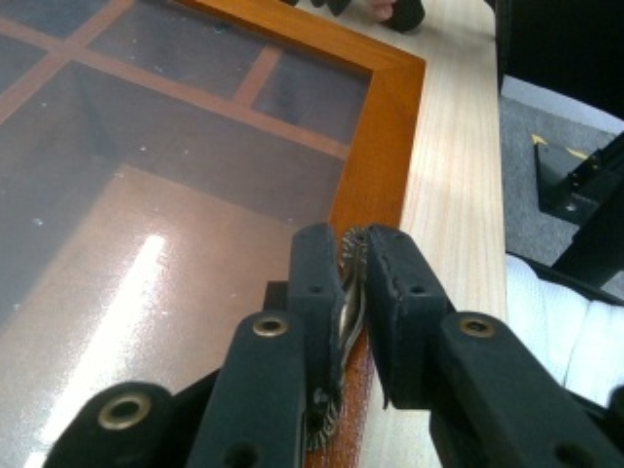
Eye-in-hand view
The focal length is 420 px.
Which is further off, the pale wooden table @ (453, 186) or the spot at (231, 314)? Answer: the pale wooden table @ (453, 186)
Which is further off, the spot at (443, 307) or the spot at (533, 322)? Answer: the spot at (533, 322)
Which is further off, the spot at (607, 141) or the spot at (363, 143)? Answer: the spot at (607, 141)
Which is further off, the spot at (375, 447) or the spot at (585, 135)? Answer: the spot at (585, 135)
Taking depth into account, what's the distance between the pale wooden table @ (453, 186) and the spot at (533, 322)? A rough figure will do. Answer: 10 cm
